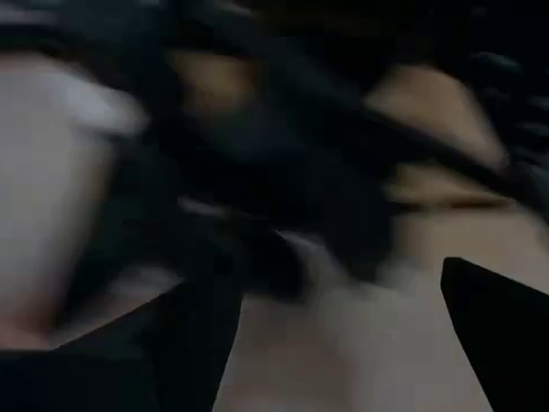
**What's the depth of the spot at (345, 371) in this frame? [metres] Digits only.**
0.22

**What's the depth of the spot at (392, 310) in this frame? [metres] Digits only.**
0.24

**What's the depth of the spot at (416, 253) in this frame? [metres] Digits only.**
0.27

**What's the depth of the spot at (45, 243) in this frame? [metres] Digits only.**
0.31

